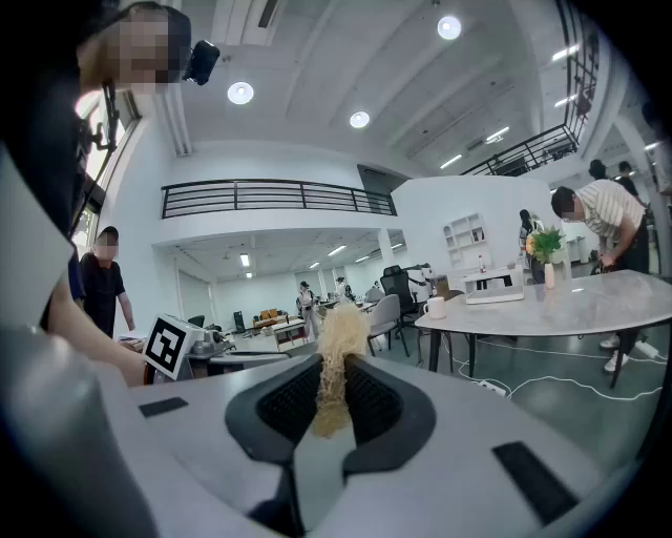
Report the point-to-point distance between pixel [459, 310] and pixel [452, 192]. Use meters.
Pixel [459, 310] and pixel [452, 192] sit about 3.94 meters from each other.

Report the point-to-point distance between pixel [289, 139] and pixel [301, 164]. Use meters.
Pixel [289, 139] and pixel [301, 164] sit about 0.87 meters from each other.

Report the point-to-point distance between pixel [470, 235] and pixel [420, 273]. Use meters.
Pixel [470, 235] and pixel [420, 273] sit about 1.48 meters from each other.

